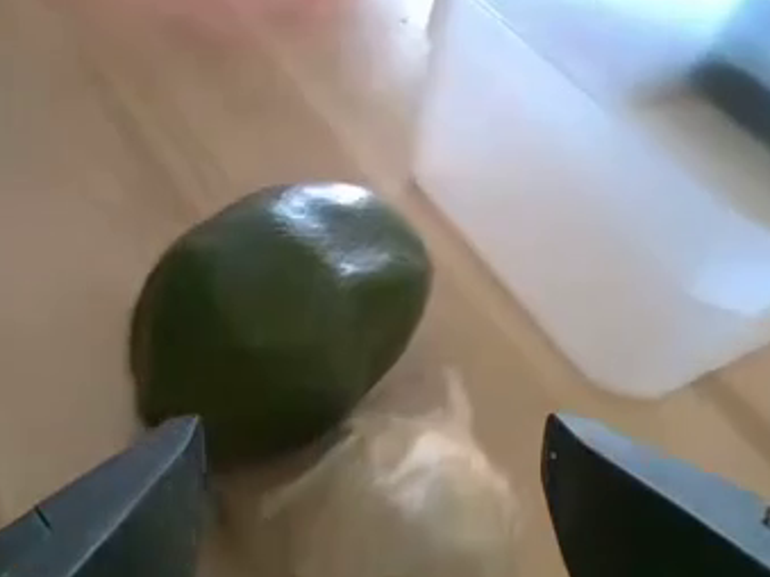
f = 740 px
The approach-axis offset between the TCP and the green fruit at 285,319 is 37mm.
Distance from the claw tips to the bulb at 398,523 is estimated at 21mm.
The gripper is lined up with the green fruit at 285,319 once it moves 17mm to the left and 7mm up.
